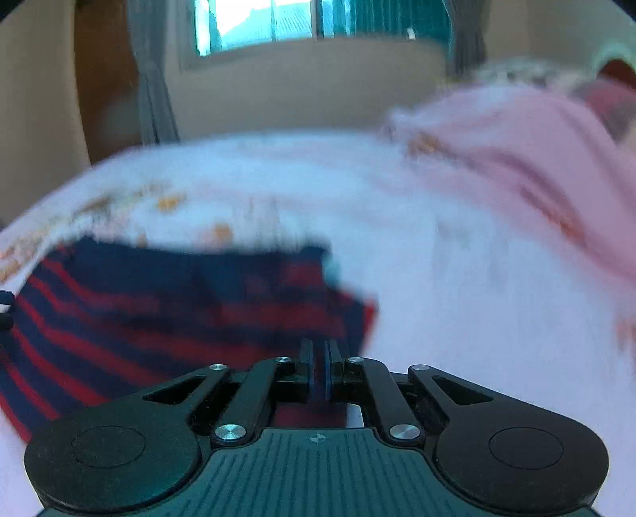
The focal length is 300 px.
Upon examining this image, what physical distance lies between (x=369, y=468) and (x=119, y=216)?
0.542 metres

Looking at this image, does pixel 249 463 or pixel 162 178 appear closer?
pixel 249 463

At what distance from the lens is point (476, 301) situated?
22.0cm

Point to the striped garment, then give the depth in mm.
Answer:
(179, 309), 218 mm

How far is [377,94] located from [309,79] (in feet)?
1.251

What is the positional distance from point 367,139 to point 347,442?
77.3 centimetres

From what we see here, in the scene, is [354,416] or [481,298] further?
[481,298]

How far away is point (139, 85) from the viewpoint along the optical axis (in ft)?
4.418

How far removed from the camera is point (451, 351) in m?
0.185

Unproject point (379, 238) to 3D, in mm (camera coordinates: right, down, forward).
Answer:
(64, -39, 303)

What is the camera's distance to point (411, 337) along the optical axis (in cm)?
19.8

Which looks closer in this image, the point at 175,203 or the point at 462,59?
the point at 175,203

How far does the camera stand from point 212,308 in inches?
8.56

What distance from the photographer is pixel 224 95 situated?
1490 millimetres

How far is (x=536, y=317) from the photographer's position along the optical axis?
0.199 metres

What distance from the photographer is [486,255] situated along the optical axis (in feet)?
0.874

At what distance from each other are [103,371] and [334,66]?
1.676 m

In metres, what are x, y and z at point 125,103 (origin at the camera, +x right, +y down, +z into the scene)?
(-1.381, -1.242, 1.528)
